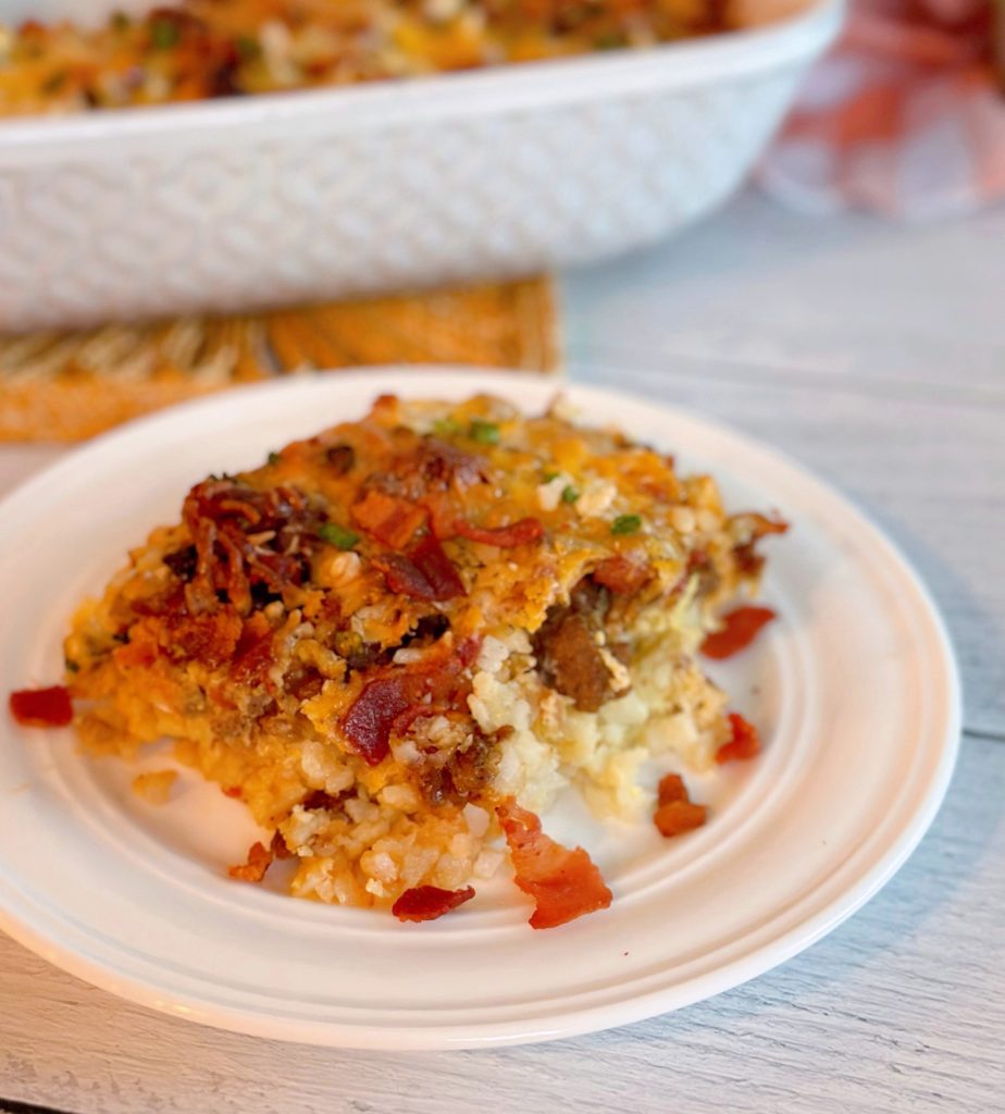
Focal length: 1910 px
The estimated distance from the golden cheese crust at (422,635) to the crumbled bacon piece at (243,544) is 3.4 cm.
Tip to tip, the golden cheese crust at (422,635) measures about 11.4 cm.
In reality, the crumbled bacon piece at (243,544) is 2.3 cm wide.
